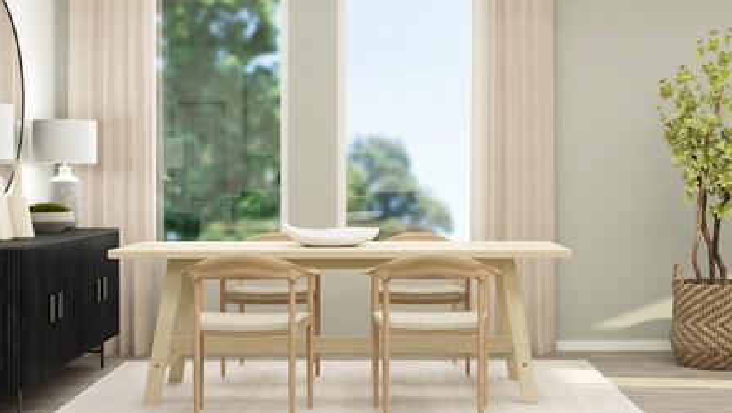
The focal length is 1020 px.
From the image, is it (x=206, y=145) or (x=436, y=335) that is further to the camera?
(x=206, y=145)

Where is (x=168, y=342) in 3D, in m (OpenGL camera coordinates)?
(-1.00, -0.69, -5.21)

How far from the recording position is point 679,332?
623 cm

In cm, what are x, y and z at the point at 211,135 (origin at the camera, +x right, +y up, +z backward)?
(-106, 49, -700)

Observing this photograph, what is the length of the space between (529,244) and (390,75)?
6.82ft

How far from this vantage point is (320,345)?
5164 millimetres

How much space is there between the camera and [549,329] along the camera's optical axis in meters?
6.77

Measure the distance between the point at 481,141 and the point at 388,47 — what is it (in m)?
0.94

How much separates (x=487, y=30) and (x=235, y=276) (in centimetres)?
298

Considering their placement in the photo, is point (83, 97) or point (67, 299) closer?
point (67, 299)

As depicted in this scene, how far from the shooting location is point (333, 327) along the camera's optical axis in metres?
6.91

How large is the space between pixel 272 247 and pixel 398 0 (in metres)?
2.49

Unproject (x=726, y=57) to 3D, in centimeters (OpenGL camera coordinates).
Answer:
(218, 90, -605)

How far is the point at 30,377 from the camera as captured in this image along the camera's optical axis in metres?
4.88

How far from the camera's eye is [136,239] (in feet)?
22.3

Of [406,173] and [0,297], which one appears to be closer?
[0,297]

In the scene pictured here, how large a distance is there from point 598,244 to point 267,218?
2.26 meters

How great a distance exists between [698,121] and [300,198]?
262 cm

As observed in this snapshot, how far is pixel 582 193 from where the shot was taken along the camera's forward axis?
22.5ft

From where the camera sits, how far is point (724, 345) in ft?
19.9

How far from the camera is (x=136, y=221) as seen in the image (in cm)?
680
